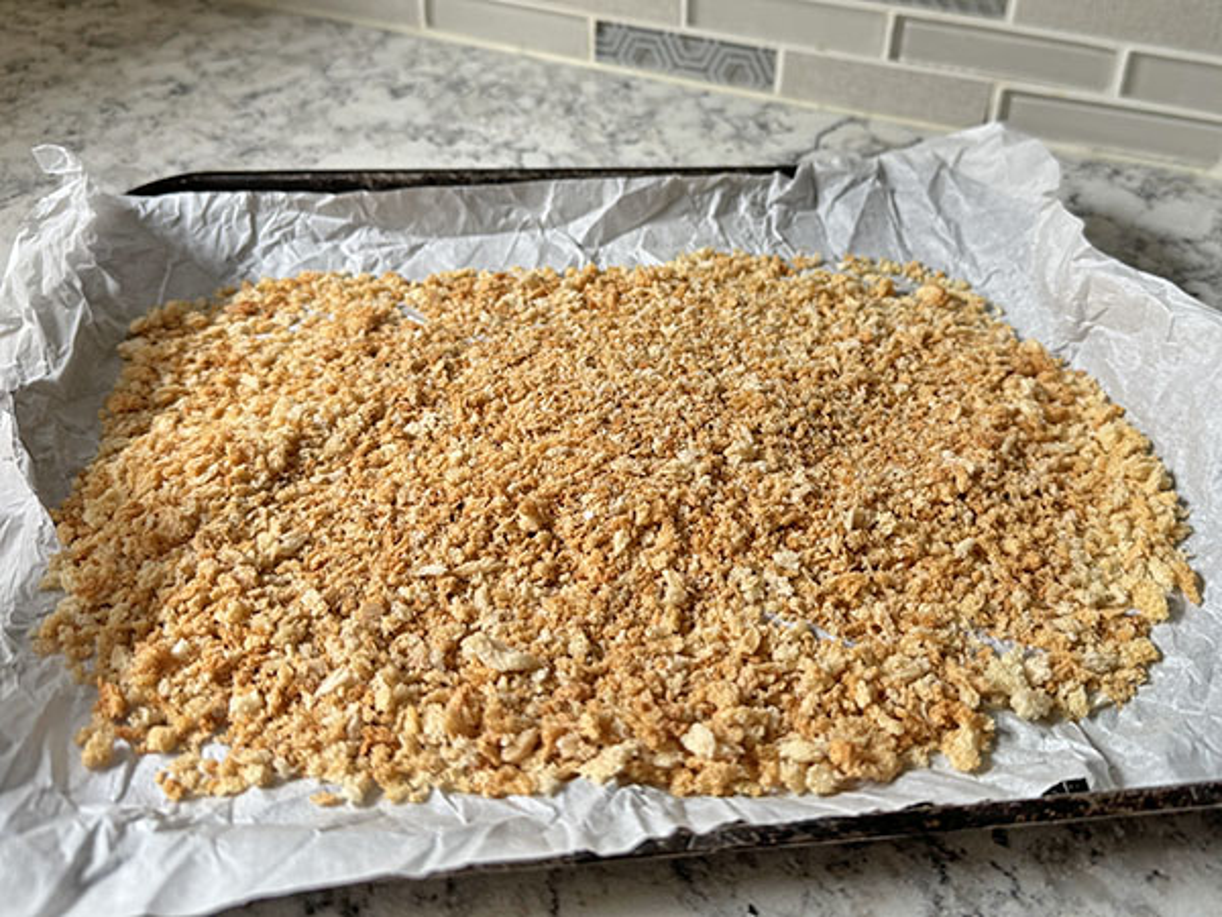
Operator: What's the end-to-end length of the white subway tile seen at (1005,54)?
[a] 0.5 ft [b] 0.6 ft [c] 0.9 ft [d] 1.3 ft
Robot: a
